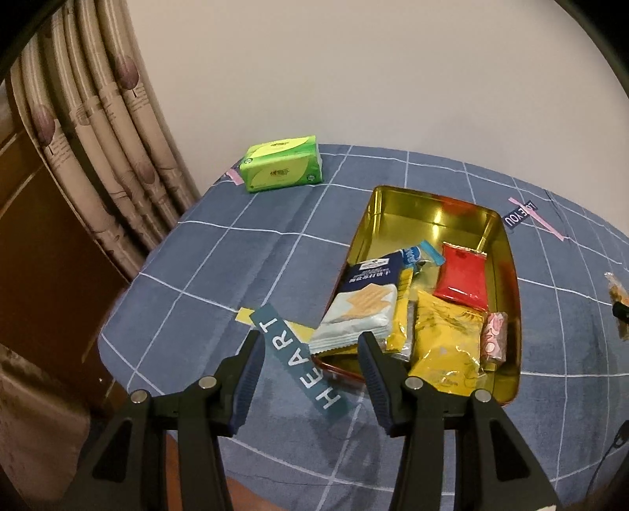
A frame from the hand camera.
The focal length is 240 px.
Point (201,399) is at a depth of 0.07 metres.
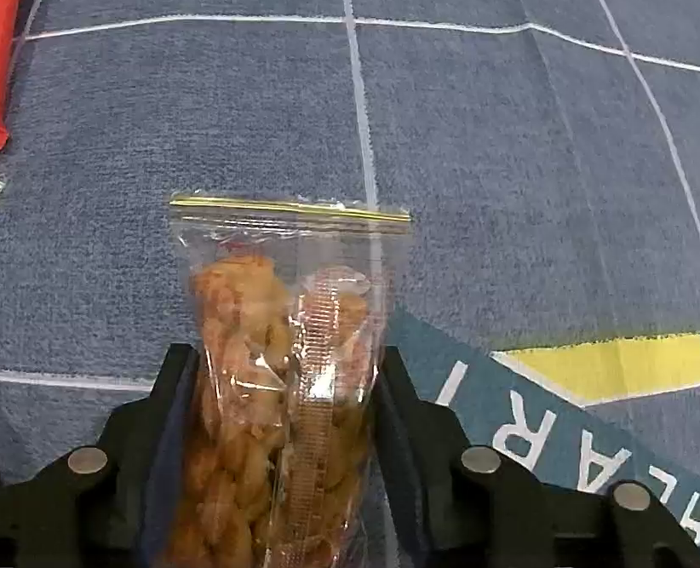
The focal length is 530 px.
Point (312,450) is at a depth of 0.10 metres.
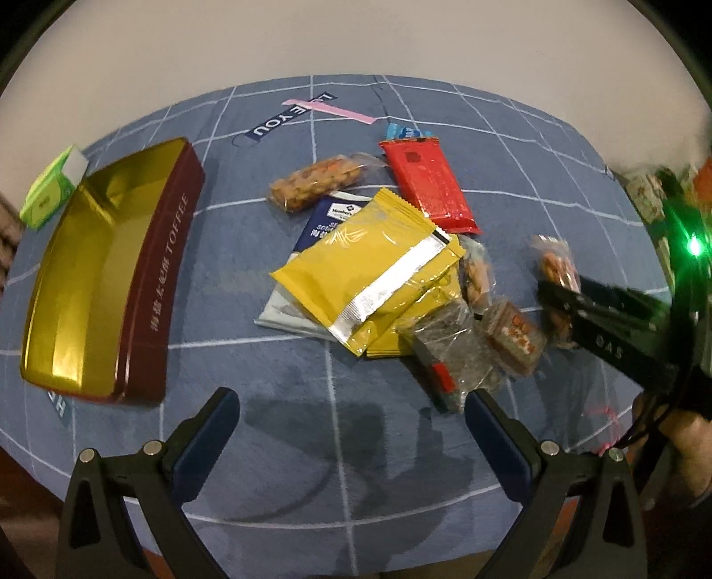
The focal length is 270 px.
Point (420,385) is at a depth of 0.16 metres.
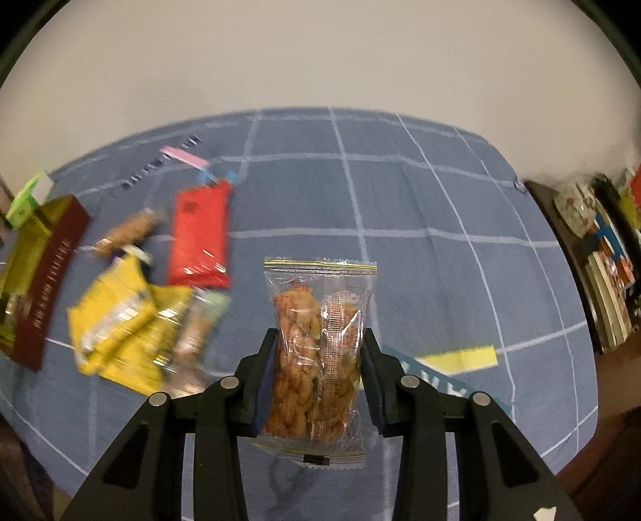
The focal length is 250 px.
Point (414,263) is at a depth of 0.21 metres.
